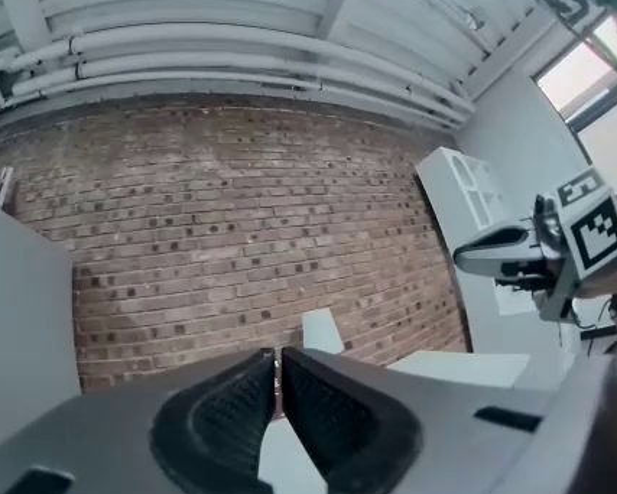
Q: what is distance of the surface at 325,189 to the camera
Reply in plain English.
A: From the lens, the surface at 325,189 is about 123.0cm away.
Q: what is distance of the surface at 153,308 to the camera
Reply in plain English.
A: From the lens, the surface at 153,308 is about 73.0cm away.
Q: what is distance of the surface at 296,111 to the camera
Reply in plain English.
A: From the lens, the surface at 296,111 is about 135.6cm away.
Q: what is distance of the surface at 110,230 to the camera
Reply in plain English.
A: From the lens, the surface at 110,230 is about 72.5cm away.
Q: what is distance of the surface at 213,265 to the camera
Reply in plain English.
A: From the lens, the surface at 213,265 is about 87.7cm away.
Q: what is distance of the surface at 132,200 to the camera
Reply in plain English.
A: From the lens, the surface at 132,200 is about 79.8cm away.
